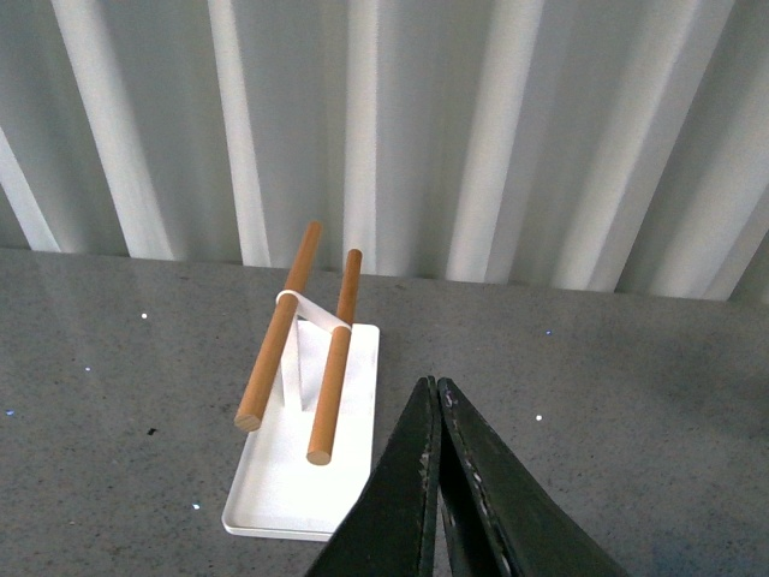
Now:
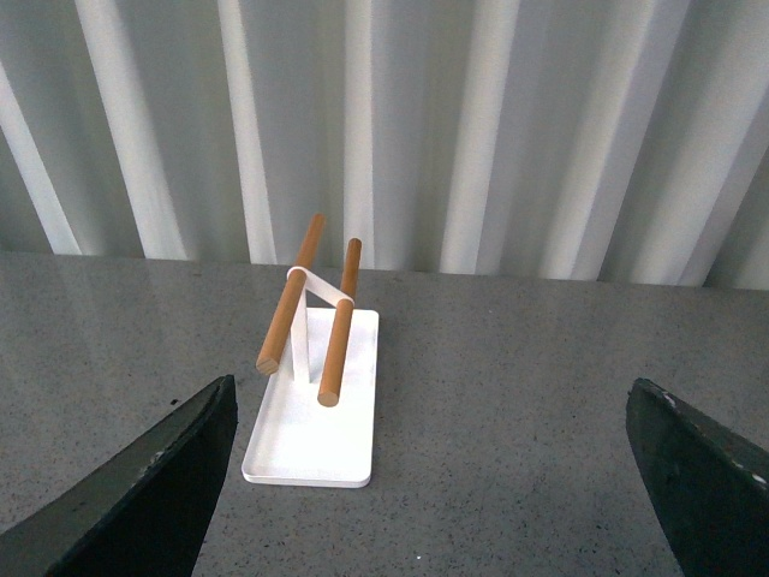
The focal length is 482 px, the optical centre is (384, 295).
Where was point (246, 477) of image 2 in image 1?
[228, 529]
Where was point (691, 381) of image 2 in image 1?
[720, 415]
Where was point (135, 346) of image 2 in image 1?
[112, 363]
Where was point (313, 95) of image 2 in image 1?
[311, 85]
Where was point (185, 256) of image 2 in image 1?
[172, 256]
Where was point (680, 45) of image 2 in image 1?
[726, 36]
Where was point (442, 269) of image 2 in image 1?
[449, 276]
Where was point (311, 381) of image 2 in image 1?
[304, 409]
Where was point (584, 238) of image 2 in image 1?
[604, 248]
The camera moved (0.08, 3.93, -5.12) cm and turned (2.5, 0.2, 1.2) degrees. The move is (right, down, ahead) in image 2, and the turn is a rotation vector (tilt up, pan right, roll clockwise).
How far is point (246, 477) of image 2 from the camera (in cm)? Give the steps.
Match in image 1: (228, 529)
Lens distortion: small
With the camera's turn undone = (228, 529) rotated by (-2.5, -0.2, -1.2) degrees = (228, 559)
Disparity in y = 559 − 477 = 82 px
Pixels from centre = 559 − 295 = 264 px
Depth = (focal length × move down − pixels from centre × move ahead) ÷ disparity = (482 × 3.93 − 264 × (-5.12)) ÷ 82 = (1894.26 − (-1351.68)) ÷ 82 = 3245.94 ÷ 82 = 39.6 cm
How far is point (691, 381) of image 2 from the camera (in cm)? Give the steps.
Match in image 1: (720, 415)
Lens distortion: small
With the camera's turn undone = (720, 415) rotated by (-2.5, -0.2, -1.2) degrees = (724, 430)
Disparity in y = 430 − 381 = 49 px
Pixels from centre = 430 − 295 = 135 px
Depth = (focal length × move down − pixels from centre × move ahead) ÷ disparity = (482 × 3.93 − 135 × (-5.12)) ÷ 49 = (1894.26 − (-691.2)) ÷ 49 = 2585.46 ÷ 49 = 52.8 cm
